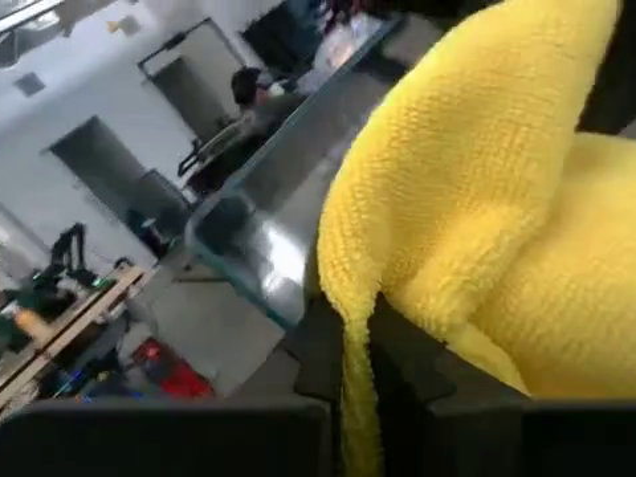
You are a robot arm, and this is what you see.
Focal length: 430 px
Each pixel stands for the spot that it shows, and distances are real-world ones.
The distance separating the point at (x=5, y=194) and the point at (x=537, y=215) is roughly four thousand one hundred sixty-one millimetres.
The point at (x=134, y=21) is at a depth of three thousand eight hundred twenty-four millimetres.
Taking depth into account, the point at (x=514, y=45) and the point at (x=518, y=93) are twelve millimetres apart.
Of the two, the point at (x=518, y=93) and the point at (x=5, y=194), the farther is the point at (x=5, y=194).
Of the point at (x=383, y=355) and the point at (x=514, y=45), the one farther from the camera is the point at (x=514, y=45).
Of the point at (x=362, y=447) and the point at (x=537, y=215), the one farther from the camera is the point at (x=537, y=215).
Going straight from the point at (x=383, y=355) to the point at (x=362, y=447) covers twenty millimetres.
